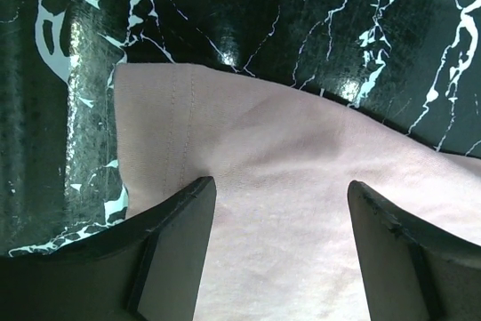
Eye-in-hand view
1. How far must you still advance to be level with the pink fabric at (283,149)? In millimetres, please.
19mm
